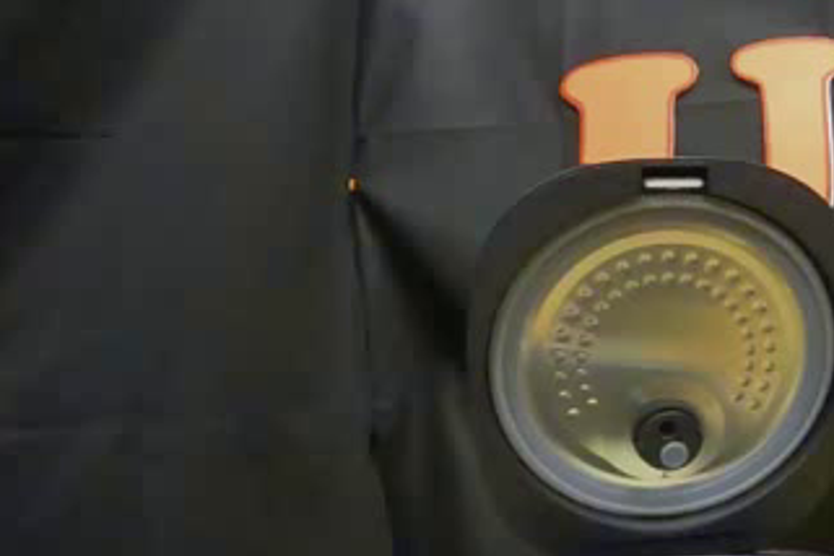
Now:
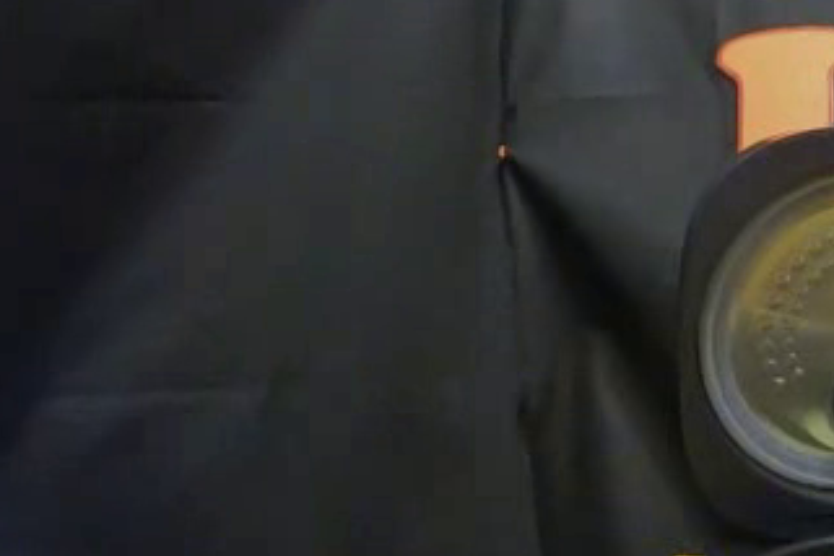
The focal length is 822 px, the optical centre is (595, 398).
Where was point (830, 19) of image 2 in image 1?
[673, 44]
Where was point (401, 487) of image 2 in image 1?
[257, 518]
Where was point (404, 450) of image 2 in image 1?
[258, 482]
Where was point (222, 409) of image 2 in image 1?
[80, 443]
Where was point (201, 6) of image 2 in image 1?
[61, 42]
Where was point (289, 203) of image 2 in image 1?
[142, 238]
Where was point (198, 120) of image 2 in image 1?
[56, 157]
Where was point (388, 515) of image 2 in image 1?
[246, 546]
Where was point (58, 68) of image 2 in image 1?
out of view
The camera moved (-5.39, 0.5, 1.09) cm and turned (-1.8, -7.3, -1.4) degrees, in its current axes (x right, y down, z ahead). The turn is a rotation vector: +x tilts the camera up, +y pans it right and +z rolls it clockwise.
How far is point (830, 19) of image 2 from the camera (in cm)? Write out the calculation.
Match in image 1: (673, 44)
Lens distortion: too large to triangulate
Depth ≈ 76.2 cm
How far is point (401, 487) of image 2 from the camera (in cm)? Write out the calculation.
Match in image 1: (257, 518)
Lens distortion: too large to triangulate
Depth ≈ 90.9 cm
